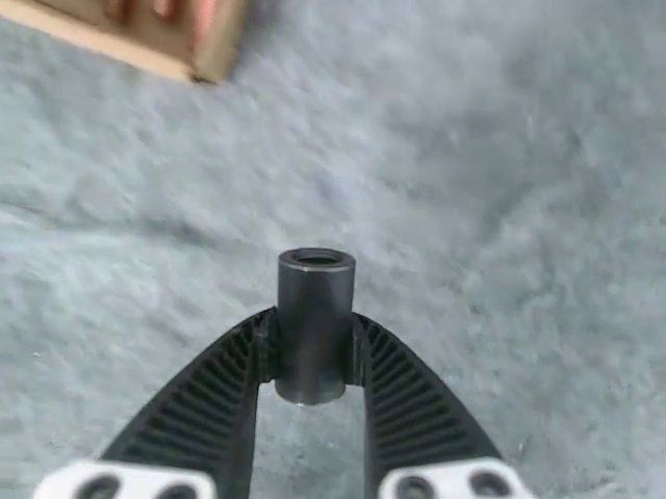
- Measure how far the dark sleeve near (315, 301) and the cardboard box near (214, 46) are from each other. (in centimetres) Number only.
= 10.7
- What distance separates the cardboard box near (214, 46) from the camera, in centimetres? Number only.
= 16.5
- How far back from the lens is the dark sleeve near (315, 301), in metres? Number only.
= 0.111
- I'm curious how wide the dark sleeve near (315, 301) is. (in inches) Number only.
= 0.7
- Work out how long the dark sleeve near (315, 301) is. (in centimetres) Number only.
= 4.0
